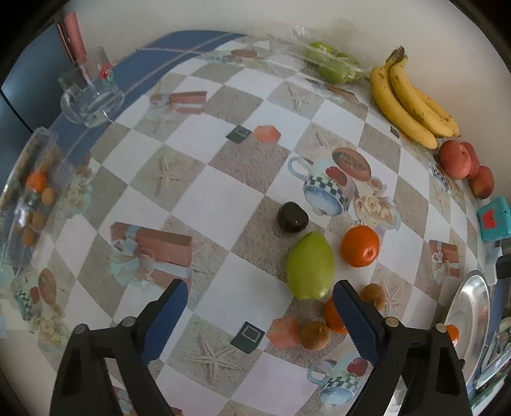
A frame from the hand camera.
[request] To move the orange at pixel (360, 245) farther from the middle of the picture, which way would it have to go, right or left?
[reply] right
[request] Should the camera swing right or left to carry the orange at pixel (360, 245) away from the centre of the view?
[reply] left
